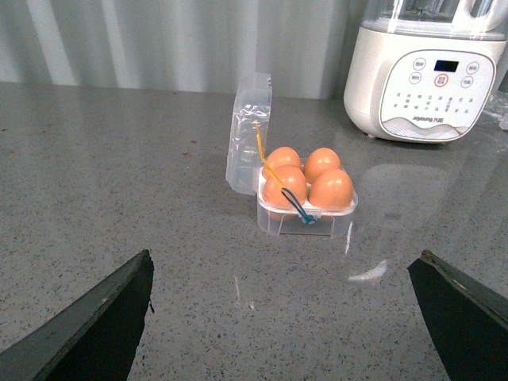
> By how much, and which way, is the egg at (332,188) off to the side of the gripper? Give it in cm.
Right by 6.6 centimeters.
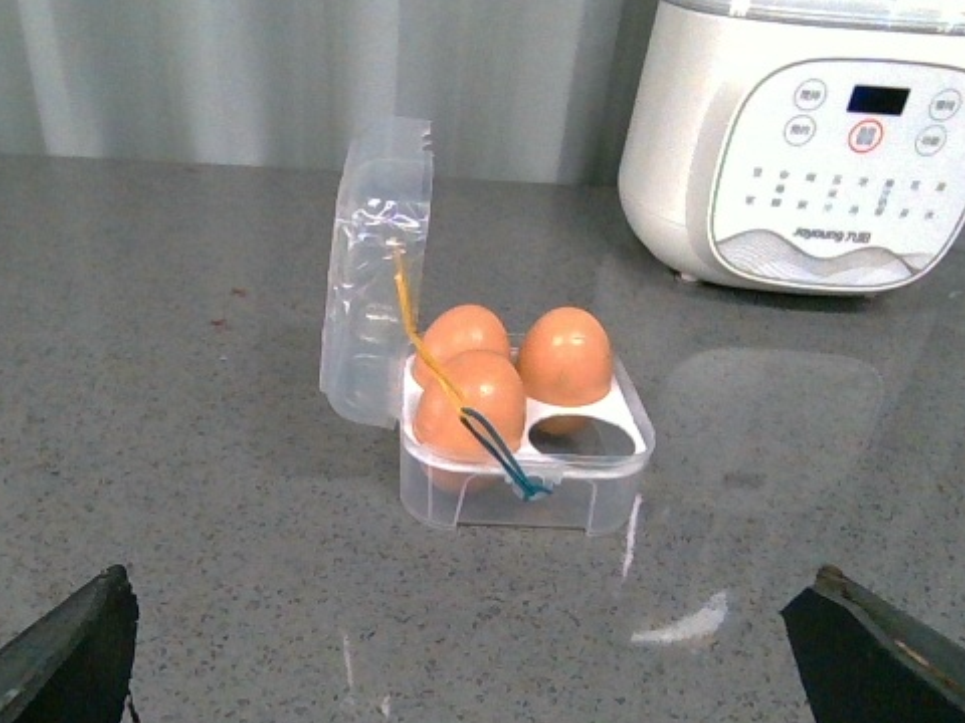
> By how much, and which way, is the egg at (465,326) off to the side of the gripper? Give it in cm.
Right by 2.3 centimeters.
